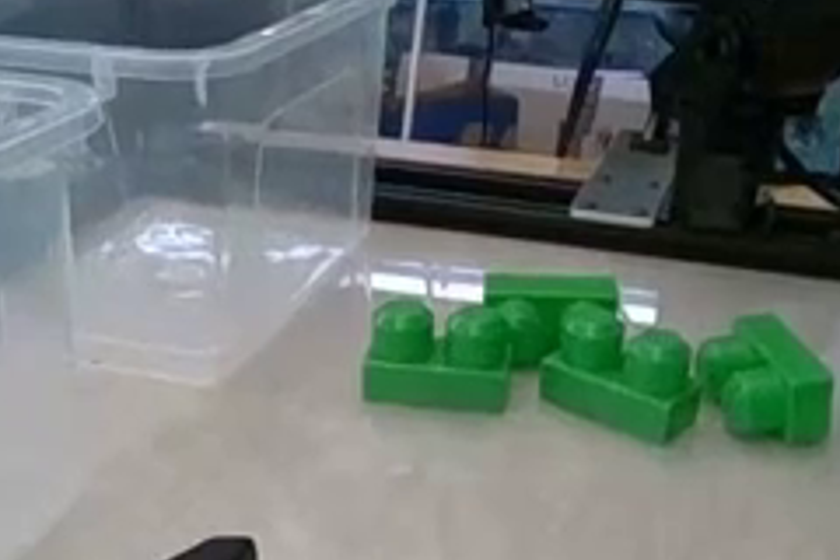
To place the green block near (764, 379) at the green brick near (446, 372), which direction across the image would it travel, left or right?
left
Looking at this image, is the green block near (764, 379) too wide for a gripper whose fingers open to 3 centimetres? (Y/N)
Y
